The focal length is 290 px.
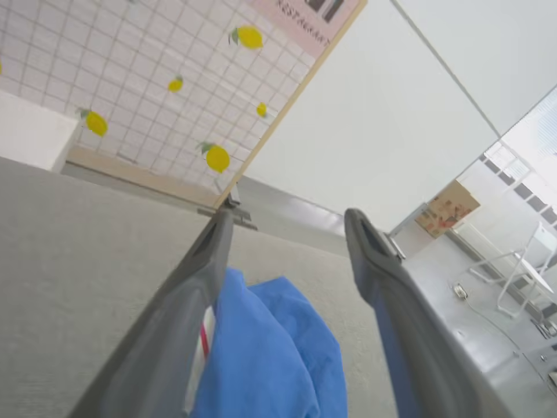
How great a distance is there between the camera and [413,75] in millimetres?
1096

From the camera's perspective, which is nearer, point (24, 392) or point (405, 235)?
point (24, 392)

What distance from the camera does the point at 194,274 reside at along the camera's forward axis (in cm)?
7.9

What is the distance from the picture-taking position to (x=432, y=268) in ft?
7.805

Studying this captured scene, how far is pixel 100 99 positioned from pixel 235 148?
38.6cm

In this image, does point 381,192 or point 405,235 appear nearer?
point 381,192

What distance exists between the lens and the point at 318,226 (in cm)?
147.3

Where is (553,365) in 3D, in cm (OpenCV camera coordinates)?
(249.5, 142.5, 246.5)

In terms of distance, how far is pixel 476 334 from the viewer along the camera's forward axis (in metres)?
1.988

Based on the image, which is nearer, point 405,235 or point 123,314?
point 123,314

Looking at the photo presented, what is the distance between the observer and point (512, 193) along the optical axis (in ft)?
10.923

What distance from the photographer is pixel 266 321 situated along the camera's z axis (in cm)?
26.8

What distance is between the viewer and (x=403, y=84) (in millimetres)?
1114

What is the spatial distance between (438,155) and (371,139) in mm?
474

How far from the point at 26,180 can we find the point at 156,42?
51.0 centimetres

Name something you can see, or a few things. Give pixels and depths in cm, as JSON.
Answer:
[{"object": "garment", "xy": [266, 355], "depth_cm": 24.4}]

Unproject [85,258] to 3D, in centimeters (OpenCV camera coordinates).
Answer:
(-18.5, 4.7, 26.7)

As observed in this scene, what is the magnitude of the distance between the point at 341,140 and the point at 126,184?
0.863 m
